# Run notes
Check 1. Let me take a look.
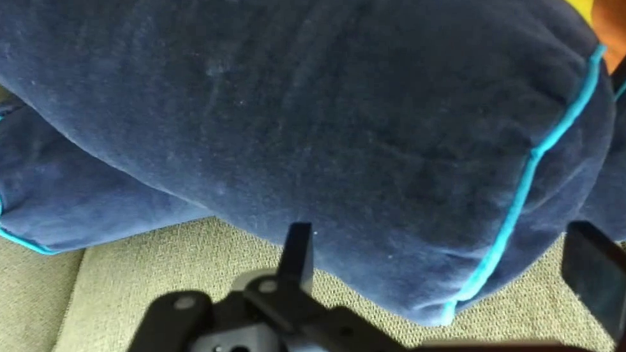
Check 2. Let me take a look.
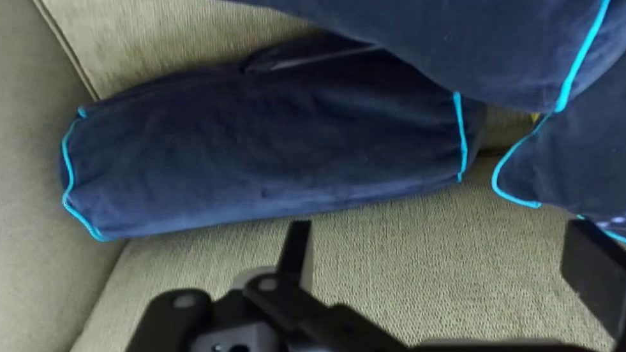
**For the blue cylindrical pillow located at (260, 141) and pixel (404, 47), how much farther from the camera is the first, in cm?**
15.3

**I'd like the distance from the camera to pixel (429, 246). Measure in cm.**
45.7

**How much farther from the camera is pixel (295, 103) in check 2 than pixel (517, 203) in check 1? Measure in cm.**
30.2

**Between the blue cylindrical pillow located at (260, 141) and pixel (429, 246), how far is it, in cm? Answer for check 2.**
19.4

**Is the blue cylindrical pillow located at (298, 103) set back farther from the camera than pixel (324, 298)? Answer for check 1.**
No.

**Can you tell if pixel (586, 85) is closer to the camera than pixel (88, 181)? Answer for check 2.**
Yes.

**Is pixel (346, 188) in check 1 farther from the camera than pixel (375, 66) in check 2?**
No.

